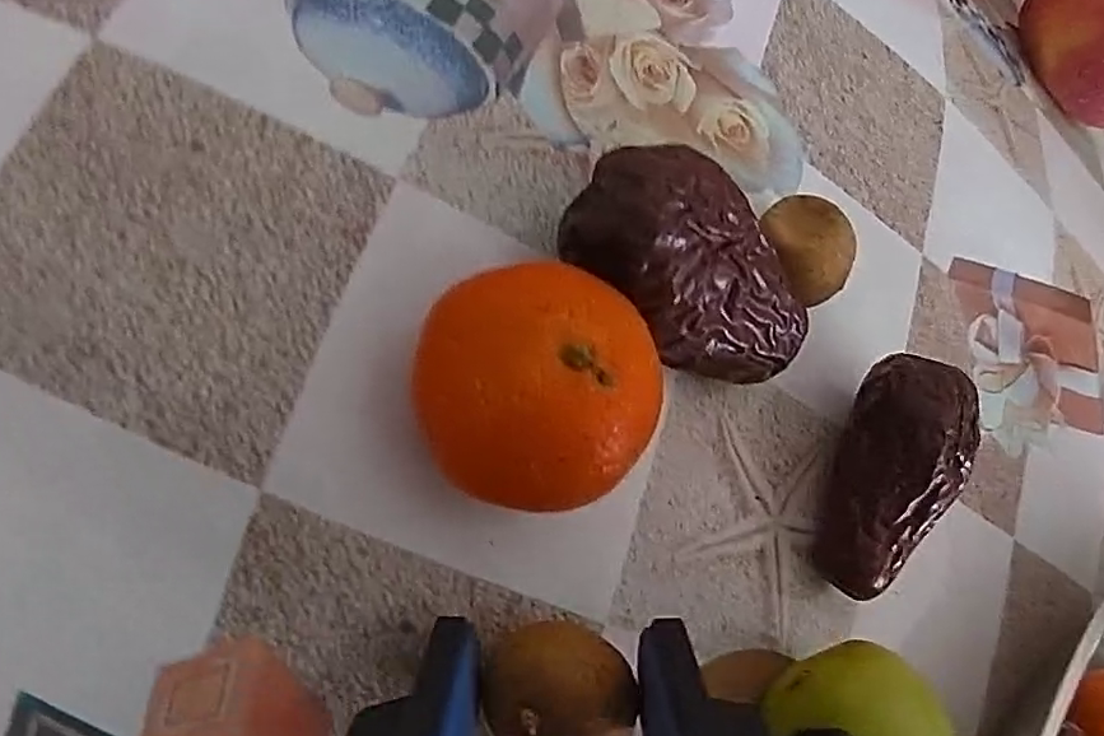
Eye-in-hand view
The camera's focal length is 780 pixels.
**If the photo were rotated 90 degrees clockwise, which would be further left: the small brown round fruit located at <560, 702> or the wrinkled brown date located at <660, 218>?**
the small brown round fruit

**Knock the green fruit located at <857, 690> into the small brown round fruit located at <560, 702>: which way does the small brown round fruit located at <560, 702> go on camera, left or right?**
left

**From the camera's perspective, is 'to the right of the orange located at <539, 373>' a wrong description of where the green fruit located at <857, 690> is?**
no

